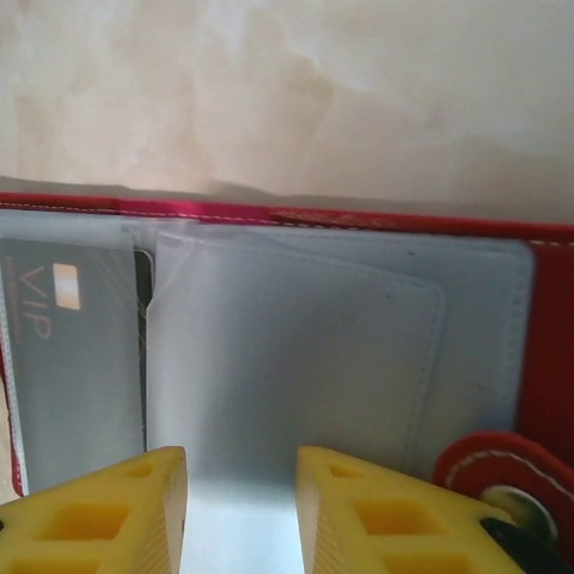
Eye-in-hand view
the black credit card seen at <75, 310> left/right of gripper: Left
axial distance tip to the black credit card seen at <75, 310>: 0.04m
